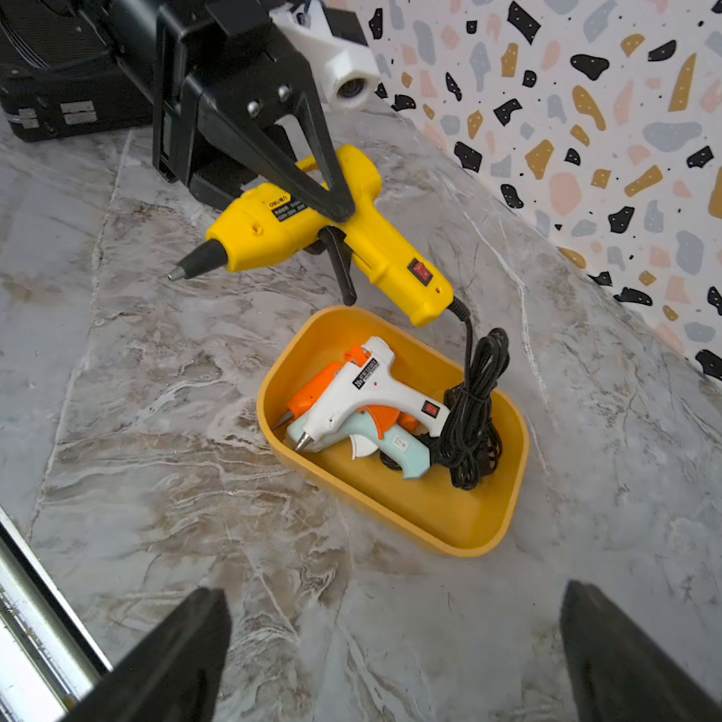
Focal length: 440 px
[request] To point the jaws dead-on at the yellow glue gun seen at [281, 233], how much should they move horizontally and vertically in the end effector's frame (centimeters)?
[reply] 6.1 centimeters left, 4.3 centimeters up
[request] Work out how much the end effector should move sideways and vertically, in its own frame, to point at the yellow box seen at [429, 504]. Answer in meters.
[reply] 0.029 meters right, 0.223 meters down
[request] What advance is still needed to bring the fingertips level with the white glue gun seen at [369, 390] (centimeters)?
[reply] 27.1 centimeters
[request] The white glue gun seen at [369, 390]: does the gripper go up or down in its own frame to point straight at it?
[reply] down
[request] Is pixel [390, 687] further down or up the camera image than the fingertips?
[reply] down
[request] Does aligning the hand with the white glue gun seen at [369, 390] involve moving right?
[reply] no
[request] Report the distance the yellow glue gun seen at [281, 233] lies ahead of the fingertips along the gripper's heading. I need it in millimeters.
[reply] 163 millimeters
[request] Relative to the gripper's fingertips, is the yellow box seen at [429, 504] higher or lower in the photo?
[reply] higher
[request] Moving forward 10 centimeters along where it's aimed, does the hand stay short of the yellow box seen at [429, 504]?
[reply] yes
